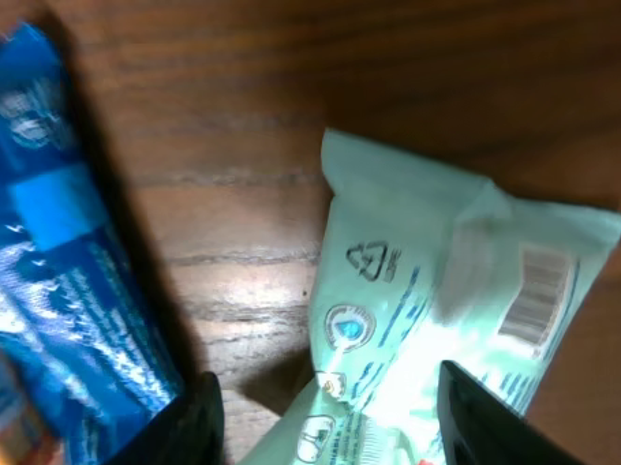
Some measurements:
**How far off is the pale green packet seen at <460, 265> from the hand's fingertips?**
5.0 cm

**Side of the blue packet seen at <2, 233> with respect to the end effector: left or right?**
left

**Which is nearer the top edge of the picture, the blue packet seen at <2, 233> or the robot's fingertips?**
the blue packet seen at <2, 233>

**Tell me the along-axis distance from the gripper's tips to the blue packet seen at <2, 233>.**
2.5 cm

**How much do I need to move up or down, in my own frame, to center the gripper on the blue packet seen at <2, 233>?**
up by 2.9 cm

